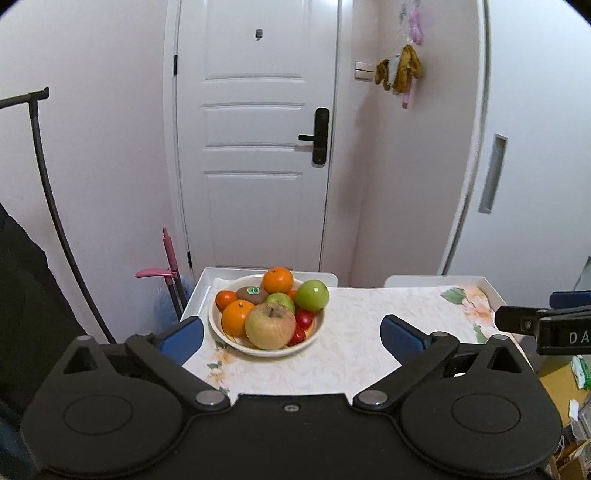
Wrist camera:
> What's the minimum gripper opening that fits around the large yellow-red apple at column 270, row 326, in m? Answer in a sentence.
From the image, the width of the large yellow-red apple at column 270, row 326 is estimated at 0.071 m.
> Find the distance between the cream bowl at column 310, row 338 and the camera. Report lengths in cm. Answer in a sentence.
Relative to the camera, the cream bowl at column 310, row 338 sits at a depth of 39.9 cm.
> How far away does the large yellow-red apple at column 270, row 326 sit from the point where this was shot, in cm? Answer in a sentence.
In this image, the depth of the large yellow-red apple at column 270, row 326 is roughly 36.1 cm.
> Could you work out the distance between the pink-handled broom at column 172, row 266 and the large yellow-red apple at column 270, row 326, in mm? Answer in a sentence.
The straight-line distance between the pink-handled broom at column 172, row 266 and the large yellow-red apple at column 270, row 326 is 395 mm.
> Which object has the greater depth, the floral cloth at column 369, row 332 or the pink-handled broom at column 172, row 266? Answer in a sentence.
For the floral cloth at column 369, row 332 versus the pink-handled broom at column 172, row 266, the deeper object is the pink-handled broom.
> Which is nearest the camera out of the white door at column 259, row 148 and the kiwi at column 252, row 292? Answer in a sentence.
Comparing the white door at column 259, row 148 and the kiwi at column 252, row 292, the smaller distance from the camera belongs to the kiwi.
